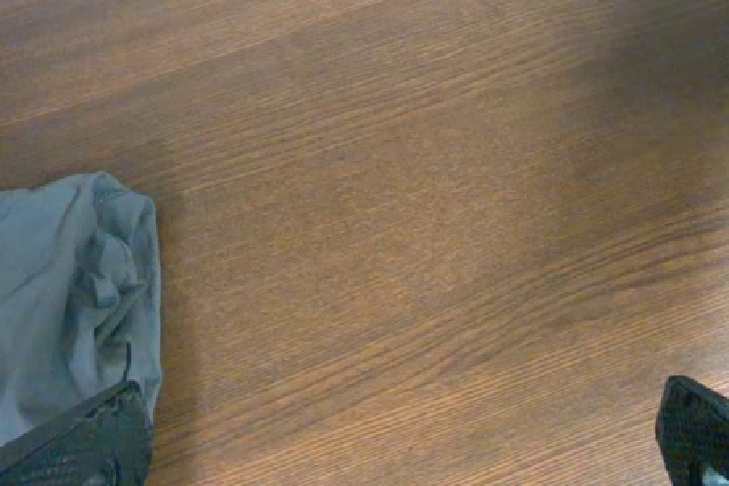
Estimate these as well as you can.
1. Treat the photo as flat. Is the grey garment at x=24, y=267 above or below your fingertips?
above
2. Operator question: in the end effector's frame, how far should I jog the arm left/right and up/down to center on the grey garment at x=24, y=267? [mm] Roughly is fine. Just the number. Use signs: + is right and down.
(-218, 81)
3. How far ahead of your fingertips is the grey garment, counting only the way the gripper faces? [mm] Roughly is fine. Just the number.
183
